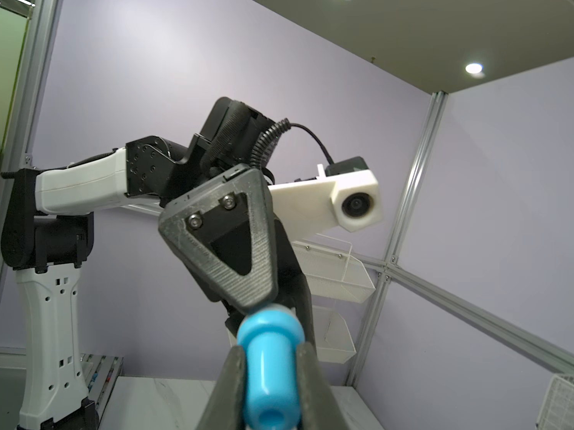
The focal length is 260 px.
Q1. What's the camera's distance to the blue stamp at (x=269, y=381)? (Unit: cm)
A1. 7.4 centimetres.

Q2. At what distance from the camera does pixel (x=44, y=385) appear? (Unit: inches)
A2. 12.7 inches.

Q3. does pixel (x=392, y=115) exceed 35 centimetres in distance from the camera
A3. Yes.

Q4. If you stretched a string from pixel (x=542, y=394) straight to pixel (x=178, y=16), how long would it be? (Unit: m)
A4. 1.035 metres.

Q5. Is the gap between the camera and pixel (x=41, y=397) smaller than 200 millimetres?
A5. No.

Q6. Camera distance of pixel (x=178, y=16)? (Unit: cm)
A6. 58.5 centimetres.

